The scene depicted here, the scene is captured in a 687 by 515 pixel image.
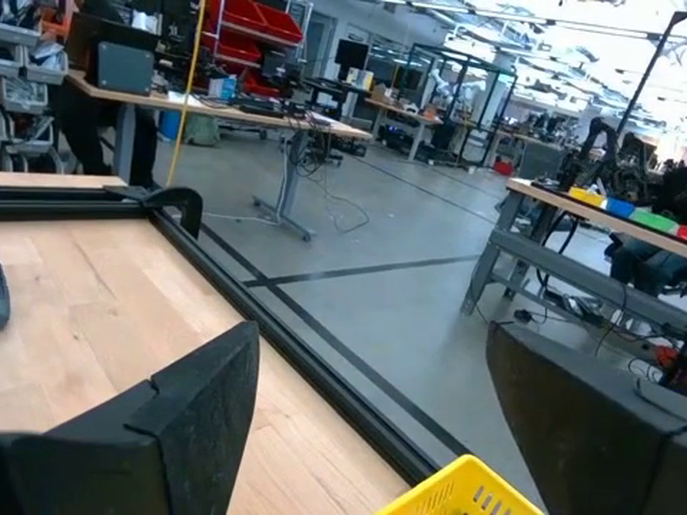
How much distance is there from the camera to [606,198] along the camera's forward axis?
2.343 metres

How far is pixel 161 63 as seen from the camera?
2.370 meters

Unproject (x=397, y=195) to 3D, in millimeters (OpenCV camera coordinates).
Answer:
(555, -655, 4887)

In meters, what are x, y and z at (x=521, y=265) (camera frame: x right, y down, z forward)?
(1.052, 0.046, 2.773)

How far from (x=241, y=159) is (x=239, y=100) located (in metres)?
2.007

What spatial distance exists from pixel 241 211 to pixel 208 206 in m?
0.231

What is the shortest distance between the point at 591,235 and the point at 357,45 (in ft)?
10.760

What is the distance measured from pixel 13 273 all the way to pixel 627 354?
109.53 inches

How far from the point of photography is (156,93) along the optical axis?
2.163 meters

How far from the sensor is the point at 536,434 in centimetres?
8.6

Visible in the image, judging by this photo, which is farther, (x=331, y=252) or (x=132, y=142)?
(x=331, y=252)

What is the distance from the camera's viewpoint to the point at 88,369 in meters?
0.372

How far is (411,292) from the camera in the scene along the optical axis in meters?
2.823

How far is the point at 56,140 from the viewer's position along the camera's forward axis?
203.8 centimetres

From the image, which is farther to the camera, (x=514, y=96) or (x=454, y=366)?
(x=514, y=96)

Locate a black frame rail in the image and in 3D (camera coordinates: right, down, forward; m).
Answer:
(231, 288), at (-0.130, 0.035, 0.529)

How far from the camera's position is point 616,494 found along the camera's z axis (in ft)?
0.218

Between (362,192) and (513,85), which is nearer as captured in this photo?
(362,192)
